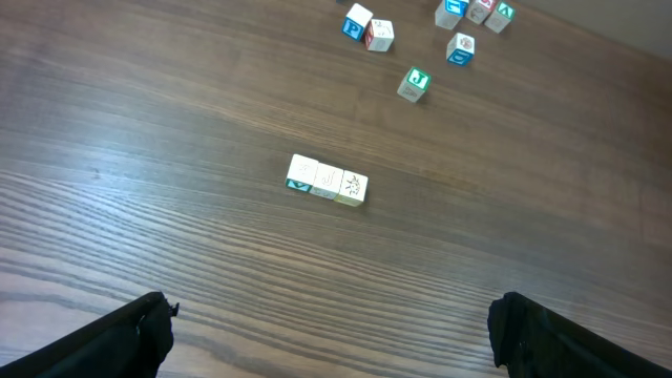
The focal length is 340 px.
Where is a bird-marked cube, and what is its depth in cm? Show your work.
Location: (414, 85)
Edge pixels: (407, 99), (422, 70)
Apparent size = √((422 − 407)² + (99 − 70)²) = 33 px
True size ≈ 4.2 cm
Depth = focal length × true size / apparent size = 340 × 4.2 / 33 = 43.3 cm
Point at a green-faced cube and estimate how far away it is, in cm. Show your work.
Location: (301, 172)
Edge pixels: (297, 189), (306, 157)
Apparent size = √((306 − 297)² + (189 − 157)²) = 33 px
True size ≈ 3.8 cm
Depth = focal length × true size / apparent size = 340 × 3.8 / 33 = 39.2 cm
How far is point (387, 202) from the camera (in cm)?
42.7
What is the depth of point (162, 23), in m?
0.424
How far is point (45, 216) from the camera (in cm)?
33.1
